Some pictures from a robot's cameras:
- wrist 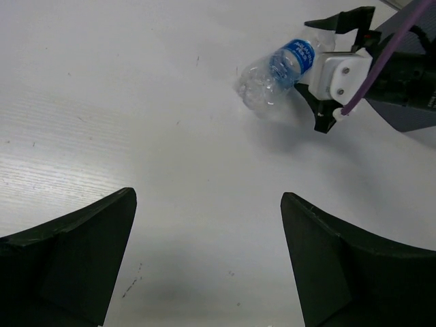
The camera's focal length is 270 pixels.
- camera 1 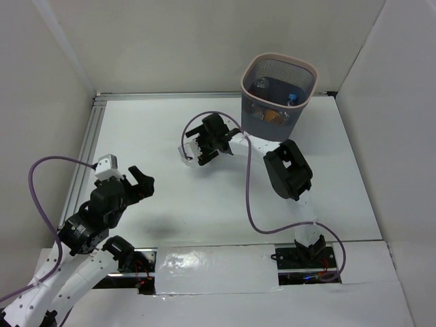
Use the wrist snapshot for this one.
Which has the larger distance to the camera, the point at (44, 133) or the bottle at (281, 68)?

the bottle at (281, 68)

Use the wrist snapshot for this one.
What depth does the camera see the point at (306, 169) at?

Its depth is about 16.9 in.

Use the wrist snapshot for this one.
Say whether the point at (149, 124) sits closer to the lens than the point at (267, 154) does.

yes

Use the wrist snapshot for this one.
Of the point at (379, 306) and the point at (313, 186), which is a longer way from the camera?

Looks like the point at (313, 186).

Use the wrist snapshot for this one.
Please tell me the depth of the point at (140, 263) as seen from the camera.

About 12.1 in.

